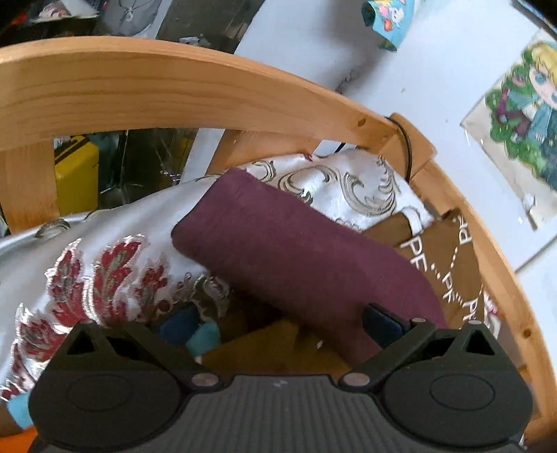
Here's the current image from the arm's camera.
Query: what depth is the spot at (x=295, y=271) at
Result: 5.7 inches.
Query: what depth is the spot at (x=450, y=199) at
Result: 14.3 inches.
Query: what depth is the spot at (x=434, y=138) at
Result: 15.9 inches.
